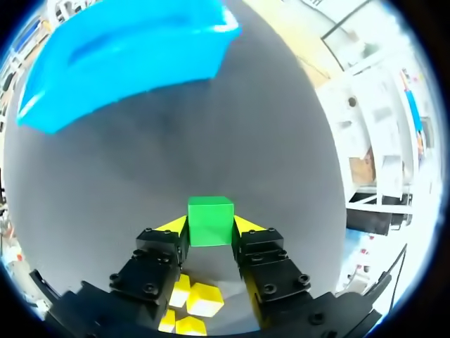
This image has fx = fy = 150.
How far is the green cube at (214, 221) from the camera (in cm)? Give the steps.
Real span: about 2.9 cm
Edges: (188, 221), (233, 221)
Span in pixels = 233 - 188 = 45 px
Distance = focal length * real span / span in pixels = 150 * 2.9 / 45 = 9.7 cm
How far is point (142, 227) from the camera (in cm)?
11.8
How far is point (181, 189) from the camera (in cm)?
12.8
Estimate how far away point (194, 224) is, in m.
0.090
